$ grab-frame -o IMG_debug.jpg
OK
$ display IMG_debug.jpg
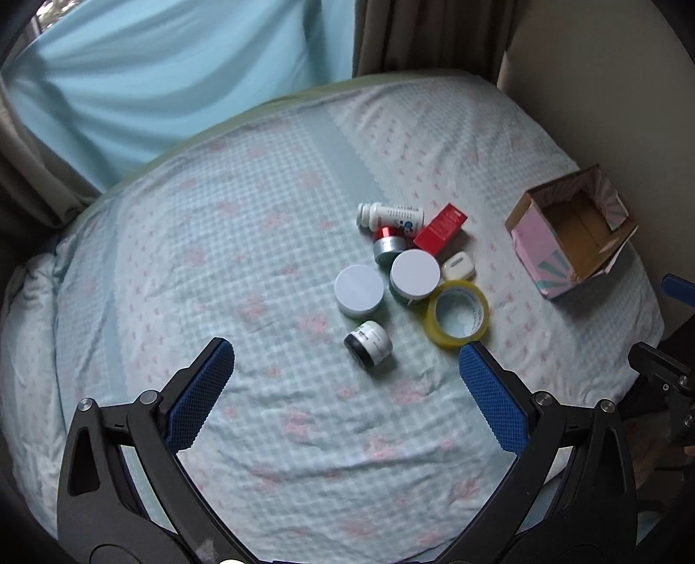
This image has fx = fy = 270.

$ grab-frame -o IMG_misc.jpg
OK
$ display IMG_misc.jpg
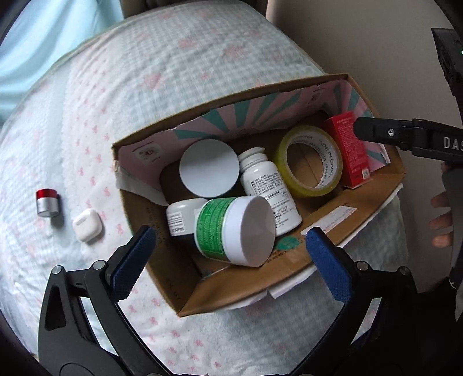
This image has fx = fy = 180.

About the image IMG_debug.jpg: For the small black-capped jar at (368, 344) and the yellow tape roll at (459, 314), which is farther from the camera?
The yellow tape roll, it's more distant.
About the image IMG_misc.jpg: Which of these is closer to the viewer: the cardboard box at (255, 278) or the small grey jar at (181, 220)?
The cardboard box is nearer.
